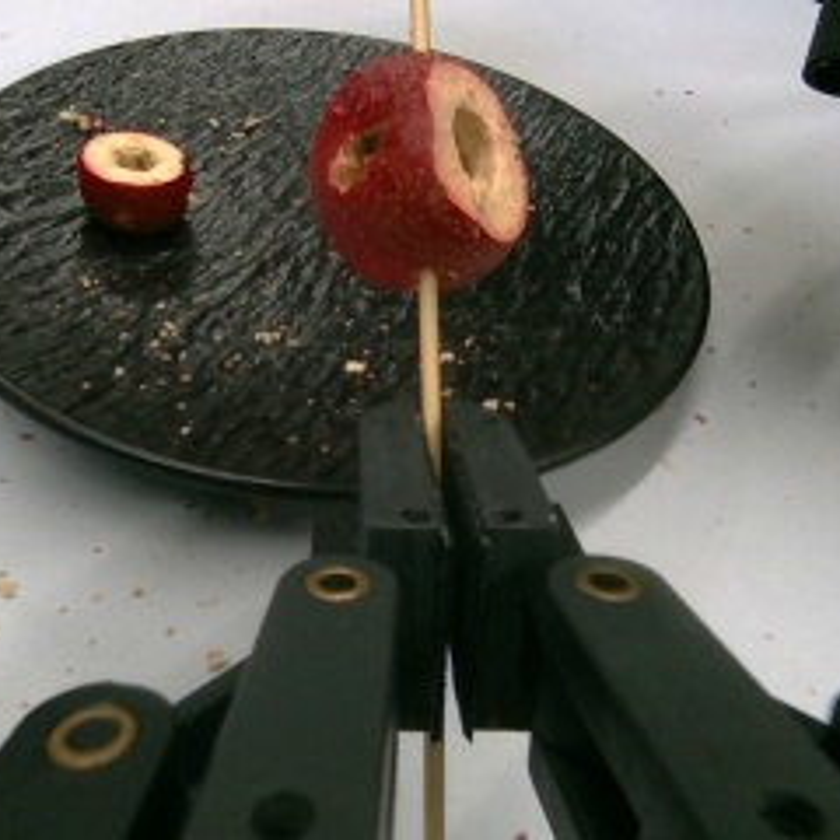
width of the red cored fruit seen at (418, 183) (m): 0.025
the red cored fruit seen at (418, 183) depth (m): 0.085
